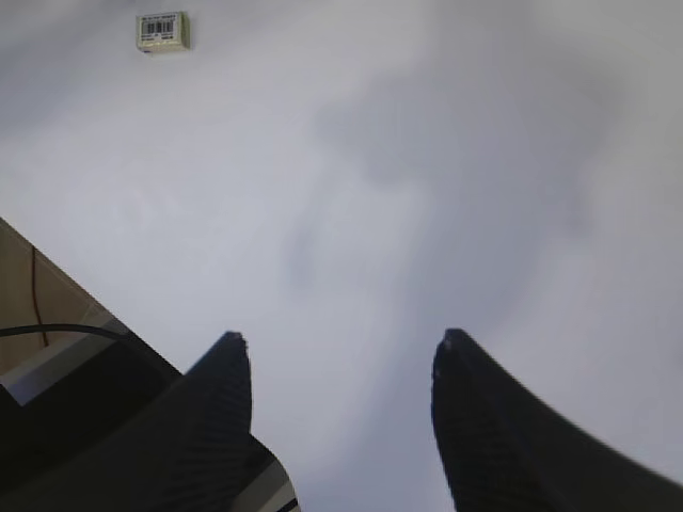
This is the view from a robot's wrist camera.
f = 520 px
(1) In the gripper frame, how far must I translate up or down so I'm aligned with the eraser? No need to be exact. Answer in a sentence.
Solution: That's 2 in up, gripper frame.
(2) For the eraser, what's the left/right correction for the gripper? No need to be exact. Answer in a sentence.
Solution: My estimate is 4 in left.
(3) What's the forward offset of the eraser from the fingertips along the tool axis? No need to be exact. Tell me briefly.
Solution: The eraser: 11 in.
